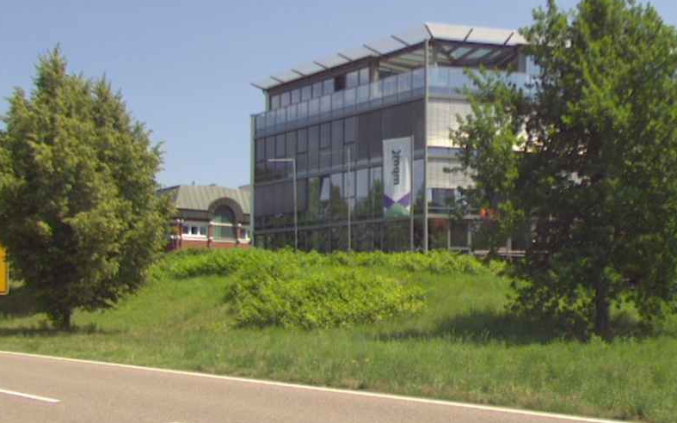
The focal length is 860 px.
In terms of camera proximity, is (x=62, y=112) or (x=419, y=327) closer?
(x=419, y=327)

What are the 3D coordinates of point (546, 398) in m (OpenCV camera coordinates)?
(2.67, 2.33, 10.77)

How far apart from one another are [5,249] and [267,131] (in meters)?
31.9

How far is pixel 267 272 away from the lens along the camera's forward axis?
119 ft

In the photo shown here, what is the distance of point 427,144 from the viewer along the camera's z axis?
4796 centimetres

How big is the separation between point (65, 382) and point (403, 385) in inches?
248

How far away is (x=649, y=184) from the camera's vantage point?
80.3ft

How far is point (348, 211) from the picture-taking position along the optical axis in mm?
48382

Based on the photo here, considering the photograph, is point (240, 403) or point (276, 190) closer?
point (240, 403)

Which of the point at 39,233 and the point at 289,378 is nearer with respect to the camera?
the point at 289,378

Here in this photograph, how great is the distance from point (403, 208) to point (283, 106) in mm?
22340

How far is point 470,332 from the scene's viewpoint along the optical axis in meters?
25.5

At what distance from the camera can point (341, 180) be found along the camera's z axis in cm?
5382

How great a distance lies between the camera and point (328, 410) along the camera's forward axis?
1063cm

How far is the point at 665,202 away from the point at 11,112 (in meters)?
21.9

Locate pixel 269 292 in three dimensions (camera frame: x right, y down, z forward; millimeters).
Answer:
(-2709, 3160, 34064)

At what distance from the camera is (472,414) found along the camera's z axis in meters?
10.2

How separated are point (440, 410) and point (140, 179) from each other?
23183 millimetres

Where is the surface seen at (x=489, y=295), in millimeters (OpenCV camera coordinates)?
(5760, 3108, 32272)

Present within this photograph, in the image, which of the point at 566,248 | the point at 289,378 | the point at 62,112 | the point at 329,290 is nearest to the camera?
the point at 289,378

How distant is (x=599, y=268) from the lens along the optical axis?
2162cm

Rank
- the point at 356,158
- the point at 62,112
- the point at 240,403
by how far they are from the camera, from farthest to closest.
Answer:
the point at 356,158, the point at 62,112, the point at 240,403

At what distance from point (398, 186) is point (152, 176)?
1559 cm
